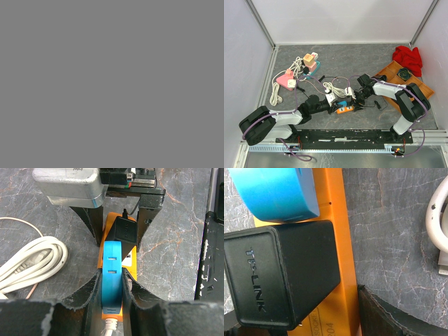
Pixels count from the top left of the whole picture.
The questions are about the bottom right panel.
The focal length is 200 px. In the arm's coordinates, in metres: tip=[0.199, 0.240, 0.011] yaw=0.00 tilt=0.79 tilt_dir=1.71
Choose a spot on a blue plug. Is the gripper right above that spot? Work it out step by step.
Blue plug: at (272, 183)
Spot straight below the gripper: (318, 289)
Gap right in the picture: about 0.002 m
Gap up in the picture: about 0.049 m
Picture right, in the arm's axes = (cos(yaw), sin(yaw)) = (cos(0.00), sin(0.00)) = (1.000, 0.000)
Picture up, in the arm's axes = (-sin(yaw), cos(yaw)) = (0.000, 1.000)
Move = gap right * picture right + gap up * picture up = 0.002 * (1.000, 0.000) + 0.049 * (0.000, 1.000) = (0.002, 0.049) m
New position = tip + move = (0.199, 0.240) + (0.002, 0.049) = (0.201, 0.289) m
Length of the move = sqrt(0.002^2 + 0.049^2) = 0.049 m
Lined up (within 0.02 m)? 0.049 >= 0.02, so no
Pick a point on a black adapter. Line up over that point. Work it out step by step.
Black adapter: at (277, 270)
Spot straight below the gripper: (318, 289)
Gap right in the picture: about 0.000 m
Gap up in the picture: about 0.025 m
Picture right, in the arm's axes = (cos(yaw), sin(yaw)) = (cos(0.00), sin(0.00)) = (1.000, 0.000)
Picture up, in the arm's axes = (-sin(yaw), cos(yaw)) = (0.000, 1.000)
Move = gap right * picture right + gap up * picture up = 0.000 * (1.000, 0.000) + 0.025 * (0.000, 1.000) = (0.000, 0.025) m
New position = tip + move = (0.199, 0.240) + (0.000, 0.025) = (0.199, 0.265) m
Length of the move = sqrt(0.000^2 + 0.025^2) = 0.025 m
Already lined up (within 0.02 m)? 0.025 >= 0.02, so no
